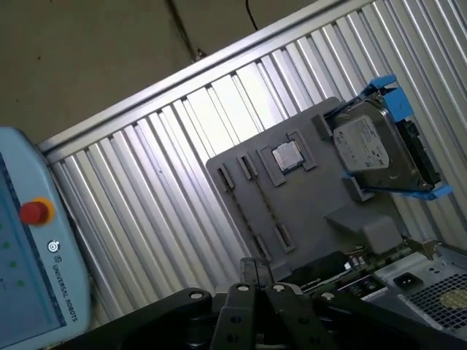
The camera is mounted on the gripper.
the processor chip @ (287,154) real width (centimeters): 3.4
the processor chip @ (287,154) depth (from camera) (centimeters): 38.9
